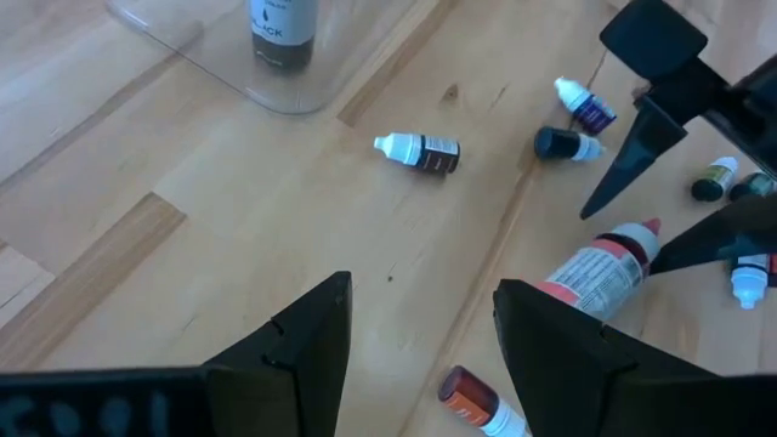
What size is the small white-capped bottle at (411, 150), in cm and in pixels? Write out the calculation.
True span ≈ 4.9 cm
Endpoints: (374, 144), (459, 158)
Span in the image = √((459 - 374)² + (158 - 144)²) = 86 px
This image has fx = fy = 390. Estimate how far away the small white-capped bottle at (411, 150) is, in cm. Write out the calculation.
Distance from the camera = focal length · true span / span in the image = 390 · 4.9 / 86 = 22.2 cm
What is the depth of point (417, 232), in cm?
22.1
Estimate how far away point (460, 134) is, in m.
0.254
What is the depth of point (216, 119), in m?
0.214
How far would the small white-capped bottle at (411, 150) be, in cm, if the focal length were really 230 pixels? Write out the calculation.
Distance from the camera = focal length · true span / span in the image = 230 · 4.9 / 86 = 13.1 cm
